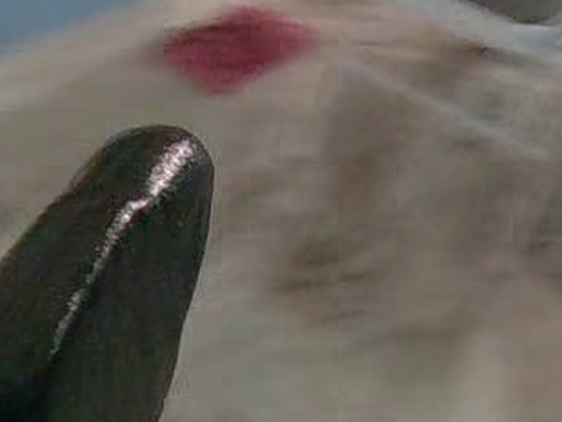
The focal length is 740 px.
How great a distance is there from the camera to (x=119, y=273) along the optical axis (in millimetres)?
75

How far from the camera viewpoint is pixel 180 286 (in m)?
0.096

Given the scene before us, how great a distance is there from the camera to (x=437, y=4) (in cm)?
93.7

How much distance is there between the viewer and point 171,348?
96 mm

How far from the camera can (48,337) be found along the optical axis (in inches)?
2.59

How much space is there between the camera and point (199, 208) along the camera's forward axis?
99 mm

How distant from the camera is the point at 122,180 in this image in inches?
3.37

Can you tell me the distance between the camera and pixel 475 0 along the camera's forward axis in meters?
0.909

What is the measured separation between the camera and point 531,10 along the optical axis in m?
0.891
